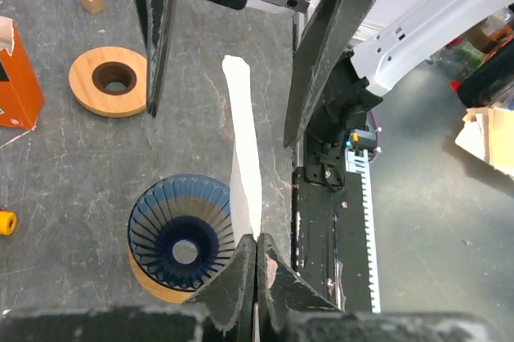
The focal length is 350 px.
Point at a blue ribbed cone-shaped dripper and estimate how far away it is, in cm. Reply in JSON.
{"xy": [180, 220], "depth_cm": 32.5}
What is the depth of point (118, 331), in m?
0.03
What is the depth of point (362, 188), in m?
0.58
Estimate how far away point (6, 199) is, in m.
0.43
